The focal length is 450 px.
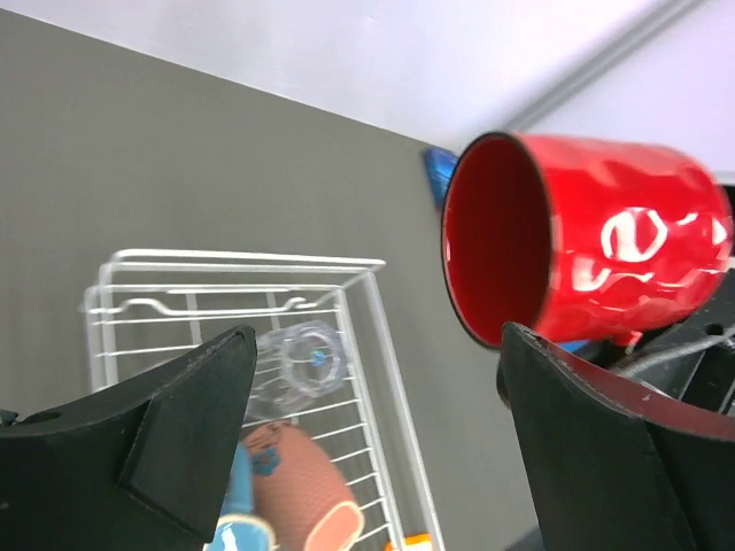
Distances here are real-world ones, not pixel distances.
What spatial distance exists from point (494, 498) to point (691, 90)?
69.6 cm

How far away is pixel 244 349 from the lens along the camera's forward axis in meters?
0.137

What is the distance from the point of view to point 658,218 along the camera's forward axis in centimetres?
16.3

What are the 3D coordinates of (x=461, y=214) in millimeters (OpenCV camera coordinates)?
(42, -30, 214)

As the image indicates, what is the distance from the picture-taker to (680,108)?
2.330 ft

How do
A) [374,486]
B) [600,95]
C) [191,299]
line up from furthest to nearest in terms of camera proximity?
[600,95] → [374,486] → [191,299]

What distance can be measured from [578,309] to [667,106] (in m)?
0.750

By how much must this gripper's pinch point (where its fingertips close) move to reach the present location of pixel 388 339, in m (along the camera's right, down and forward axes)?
(0.020, 0.067, 0.464)

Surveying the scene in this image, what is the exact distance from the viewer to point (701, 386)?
212 millimetres

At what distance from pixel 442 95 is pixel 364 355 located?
49.0 centimetres

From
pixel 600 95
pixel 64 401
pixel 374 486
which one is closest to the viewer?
pixel 64 401

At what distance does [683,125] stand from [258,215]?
2.209ft

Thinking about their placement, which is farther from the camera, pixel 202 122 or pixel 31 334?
pixel 202 122

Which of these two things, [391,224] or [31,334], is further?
[391,224]

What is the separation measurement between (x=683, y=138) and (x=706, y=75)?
0.315 ft

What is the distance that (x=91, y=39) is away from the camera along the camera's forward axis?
51.9 centimetres

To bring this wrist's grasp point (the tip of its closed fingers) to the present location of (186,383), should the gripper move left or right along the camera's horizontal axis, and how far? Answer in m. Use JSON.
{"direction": "left", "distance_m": 0.042}

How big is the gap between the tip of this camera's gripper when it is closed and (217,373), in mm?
53

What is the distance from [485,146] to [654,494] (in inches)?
5.79

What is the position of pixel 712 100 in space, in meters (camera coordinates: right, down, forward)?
(0.520, -0.270, 0.680)

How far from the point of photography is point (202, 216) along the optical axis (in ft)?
1.692

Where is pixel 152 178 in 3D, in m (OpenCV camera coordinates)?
(-0.246, -0.109, 0.495)

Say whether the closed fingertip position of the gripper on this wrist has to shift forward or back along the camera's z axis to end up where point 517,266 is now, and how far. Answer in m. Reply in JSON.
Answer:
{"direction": "forward", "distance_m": 0.058}

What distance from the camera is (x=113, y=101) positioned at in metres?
0.502

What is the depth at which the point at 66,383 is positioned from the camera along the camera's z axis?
37.1 cm

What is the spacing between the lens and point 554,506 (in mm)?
103

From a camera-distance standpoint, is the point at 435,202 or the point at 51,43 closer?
the point at 51,43
